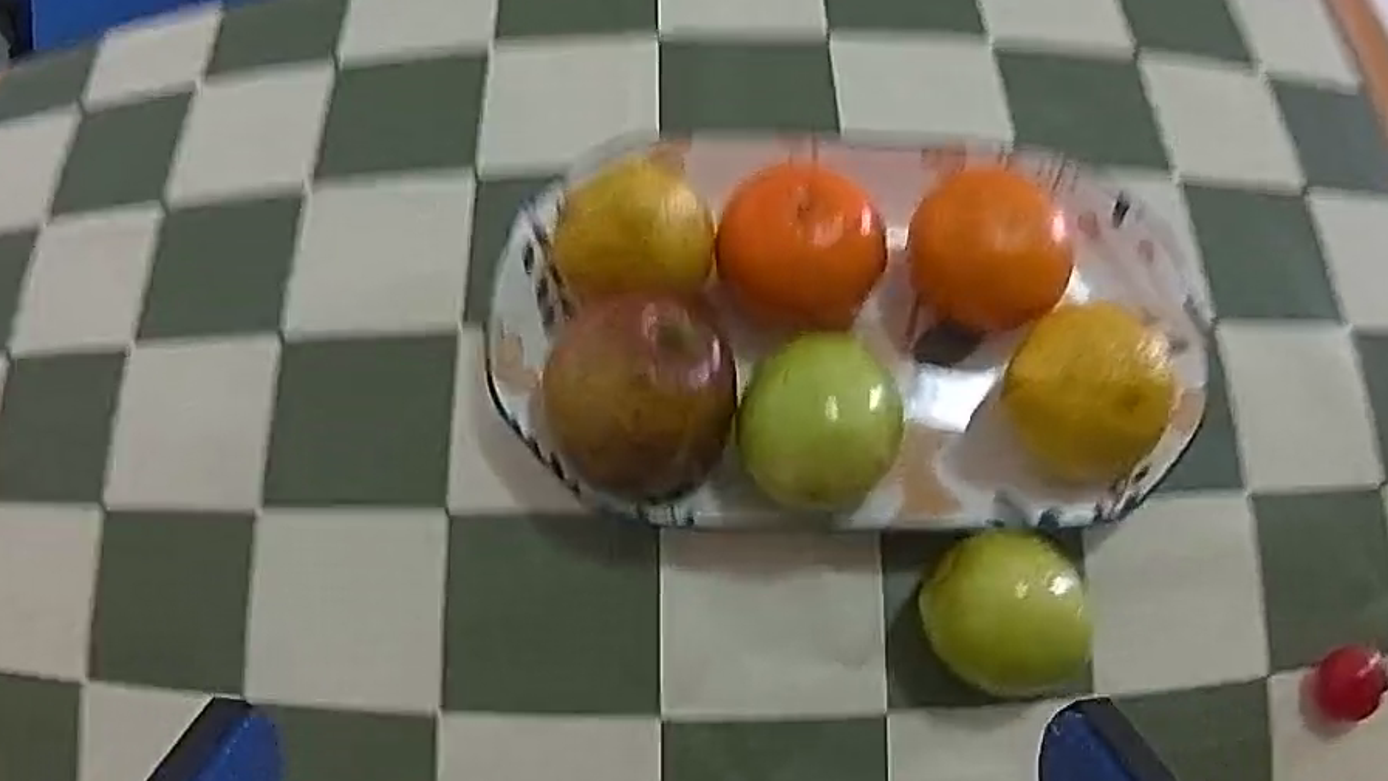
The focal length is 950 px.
[request] What would you say the width of the red apple seen at 639,396 is (millimetres)? No need to be exact.
[reply] 62
[request] What's the depth to the lemon-like yellow fruit seen at 1088,388 (millimetres)? No need to be exact.
[reply] 283
[request] What's the range from the camera to the checkered table seen at 372,447 (millimetres)? No need to be exact.
[reply] 358
[request] distance from camera to the oval plate seen at 1150,246 (millimetres)? No need to be exact.
[reply] 341
